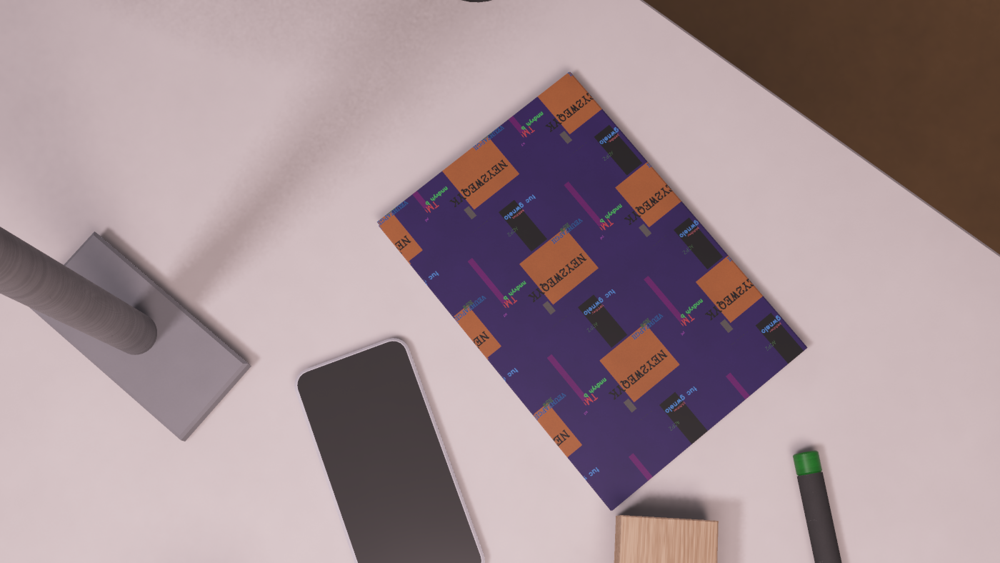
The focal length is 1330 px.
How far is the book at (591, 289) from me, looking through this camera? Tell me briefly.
It's about 808 mm away.
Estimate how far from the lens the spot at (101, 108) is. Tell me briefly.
The spot at (101, 108) sits about 840 mm away.
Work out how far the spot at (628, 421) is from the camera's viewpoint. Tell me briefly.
793 mm from the camera.
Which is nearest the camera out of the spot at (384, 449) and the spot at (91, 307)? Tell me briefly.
I'd say the spot at (91, 307).
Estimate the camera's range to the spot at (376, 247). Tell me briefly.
Around 824 mm.
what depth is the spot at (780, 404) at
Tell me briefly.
806 mm from the camera.
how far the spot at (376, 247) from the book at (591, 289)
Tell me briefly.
Estimated: 136 mm.
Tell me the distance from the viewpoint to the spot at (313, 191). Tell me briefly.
The depth is 831 mm.
